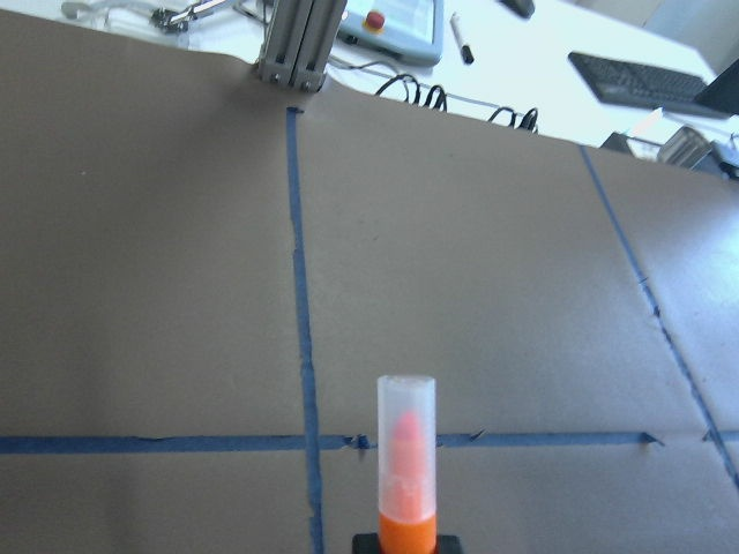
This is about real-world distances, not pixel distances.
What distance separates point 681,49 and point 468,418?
1.46 metres

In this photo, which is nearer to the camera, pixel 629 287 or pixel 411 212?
pixel 411 212

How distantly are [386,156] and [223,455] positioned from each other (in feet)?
1.15

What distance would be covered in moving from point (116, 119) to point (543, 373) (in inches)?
17.01

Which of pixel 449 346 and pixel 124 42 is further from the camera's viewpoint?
pixel 124 42

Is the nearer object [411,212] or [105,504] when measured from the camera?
[105,504]

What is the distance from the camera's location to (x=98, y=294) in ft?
1.21

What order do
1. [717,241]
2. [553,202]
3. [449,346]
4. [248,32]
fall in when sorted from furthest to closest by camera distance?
[248,32], [717,241], [553,202], [449,346]

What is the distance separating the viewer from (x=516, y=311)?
50.5 centimetres

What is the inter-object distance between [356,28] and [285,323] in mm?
603

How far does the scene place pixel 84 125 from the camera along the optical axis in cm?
44.8

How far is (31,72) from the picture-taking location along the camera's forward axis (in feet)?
1.51

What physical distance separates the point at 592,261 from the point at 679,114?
2.561 ft

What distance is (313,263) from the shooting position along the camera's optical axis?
0.45 m

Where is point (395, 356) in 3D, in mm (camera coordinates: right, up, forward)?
(20, -60, 427)

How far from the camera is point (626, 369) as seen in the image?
0.51 metres

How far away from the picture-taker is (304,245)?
45.8cm

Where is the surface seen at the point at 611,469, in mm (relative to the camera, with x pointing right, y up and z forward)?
(197, -155, 439)

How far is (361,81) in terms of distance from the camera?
799 millimetres

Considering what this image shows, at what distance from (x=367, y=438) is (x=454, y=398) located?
0.275 feet

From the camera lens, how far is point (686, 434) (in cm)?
49.2

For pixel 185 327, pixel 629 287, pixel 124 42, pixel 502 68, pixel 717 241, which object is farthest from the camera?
pixel 502 68

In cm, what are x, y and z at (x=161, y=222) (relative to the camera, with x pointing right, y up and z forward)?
(-16.3, 4.5, 42.0)
